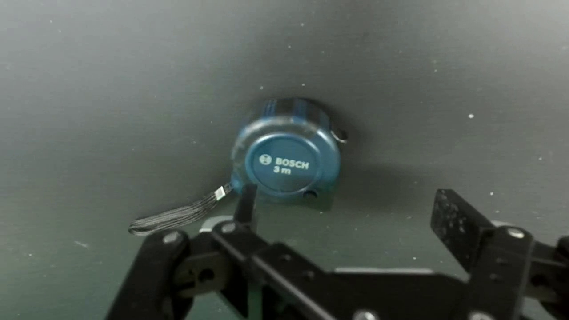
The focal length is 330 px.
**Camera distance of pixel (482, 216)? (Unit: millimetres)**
129 millimetres.

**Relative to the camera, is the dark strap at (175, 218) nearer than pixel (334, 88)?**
No.

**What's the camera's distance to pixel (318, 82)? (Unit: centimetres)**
18.6 centimetres.

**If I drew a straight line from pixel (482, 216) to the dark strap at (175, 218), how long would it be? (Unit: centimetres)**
19.5 centimetres.

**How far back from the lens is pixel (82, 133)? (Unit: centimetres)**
21.3 centimetres.

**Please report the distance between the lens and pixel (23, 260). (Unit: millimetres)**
279 millimetres.

